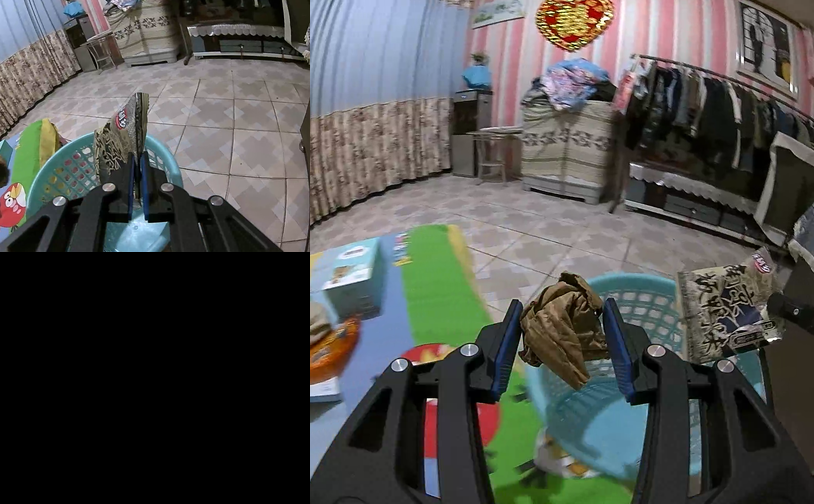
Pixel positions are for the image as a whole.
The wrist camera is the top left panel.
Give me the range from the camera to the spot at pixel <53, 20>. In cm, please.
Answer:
195.6
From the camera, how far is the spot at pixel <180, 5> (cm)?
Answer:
149.3
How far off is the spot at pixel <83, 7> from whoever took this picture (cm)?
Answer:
201.4
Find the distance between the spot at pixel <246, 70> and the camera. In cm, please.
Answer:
130.5
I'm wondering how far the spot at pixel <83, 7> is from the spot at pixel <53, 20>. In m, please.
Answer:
0.592
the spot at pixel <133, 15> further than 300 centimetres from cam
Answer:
no
